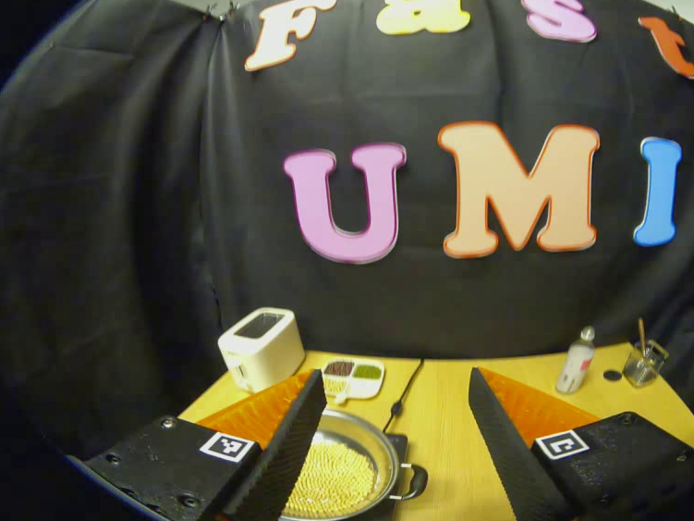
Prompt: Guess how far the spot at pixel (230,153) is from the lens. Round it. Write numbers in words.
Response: Seventy-five centimetres

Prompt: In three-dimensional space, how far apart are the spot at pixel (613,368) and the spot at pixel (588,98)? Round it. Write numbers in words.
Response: Seventy-four centimetres

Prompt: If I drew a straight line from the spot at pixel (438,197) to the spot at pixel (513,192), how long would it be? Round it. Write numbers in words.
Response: Sixteen centimetres

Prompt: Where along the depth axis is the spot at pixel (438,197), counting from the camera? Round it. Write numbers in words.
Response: Fifty-seven centimetres

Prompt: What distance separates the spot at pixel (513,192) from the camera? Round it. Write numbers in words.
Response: Fifty-one centimetres

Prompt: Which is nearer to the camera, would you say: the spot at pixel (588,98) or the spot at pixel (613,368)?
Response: The spot at pixel (588,98)

